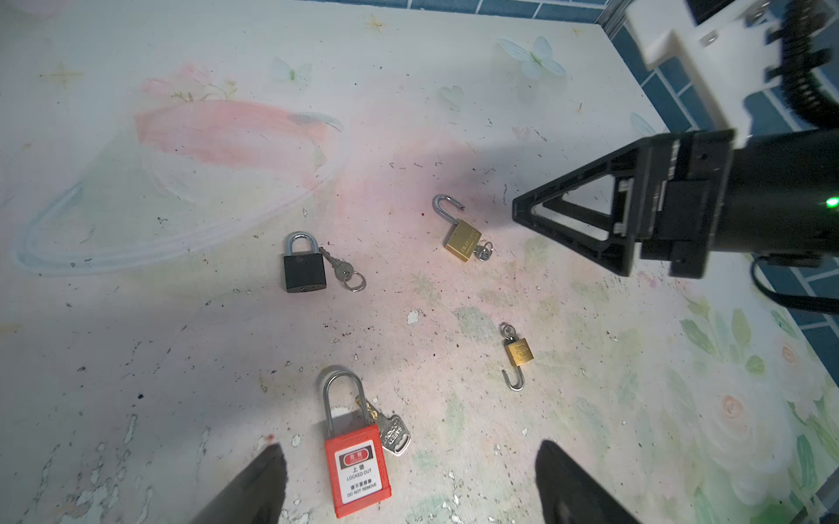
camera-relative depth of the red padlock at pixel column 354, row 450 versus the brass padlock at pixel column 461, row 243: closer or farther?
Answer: closer
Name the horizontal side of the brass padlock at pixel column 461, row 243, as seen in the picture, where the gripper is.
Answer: left
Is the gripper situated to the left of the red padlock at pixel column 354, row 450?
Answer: no
